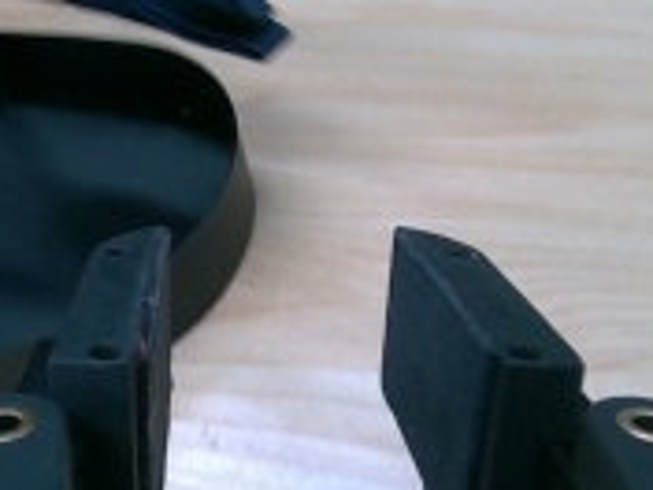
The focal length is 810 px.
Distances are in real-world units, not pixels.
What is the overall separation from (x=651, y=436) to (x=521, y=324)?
1.6 centimetres

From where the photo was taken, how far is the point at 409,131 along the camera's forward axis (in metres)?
0.294

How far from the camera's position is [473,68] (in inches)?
12.43

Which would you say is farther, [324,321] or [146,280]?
[324,321]

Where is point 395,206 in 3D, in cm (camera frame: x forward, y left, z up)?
(26.8, -2.1, 1.2)

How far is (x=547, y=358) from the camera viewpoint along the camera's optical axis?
76mm

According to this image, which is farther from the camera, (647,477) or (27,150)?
(27,150)

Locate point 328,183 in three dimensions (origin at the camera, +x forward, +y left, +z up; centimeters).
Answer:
(28.1, 0.0, 2.1)

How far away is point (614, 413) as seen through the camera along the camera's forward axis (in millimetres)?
74

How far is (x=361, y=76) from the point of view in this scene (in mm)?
322

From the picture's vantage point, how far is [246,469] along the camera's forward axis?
0.679ft

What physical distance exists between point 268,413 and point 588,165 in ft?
0.432

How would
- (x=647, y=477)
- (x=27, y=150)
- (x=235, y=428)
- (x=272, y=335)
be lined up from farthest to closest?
(x=27, y=150) → (x=272, y=335) → (x=235, y=428) → (x=647, y=477)

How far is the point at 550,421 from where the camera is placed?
0.252 ft

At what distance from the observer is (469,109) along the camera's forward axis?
0.298 m

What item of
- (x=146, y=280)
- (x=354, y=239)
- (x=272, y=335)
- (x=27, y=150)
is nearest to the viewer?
(x=146, y=280)

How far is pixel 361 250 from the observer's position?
0.256m

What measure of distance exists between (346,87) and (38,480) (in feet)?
0.892

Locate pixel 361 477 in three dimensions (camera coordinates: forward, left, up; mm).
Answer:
(202, -8, -58)

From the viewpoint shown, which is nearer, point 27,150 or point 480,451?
point 480,451

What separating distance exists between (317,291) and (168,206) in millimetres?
67
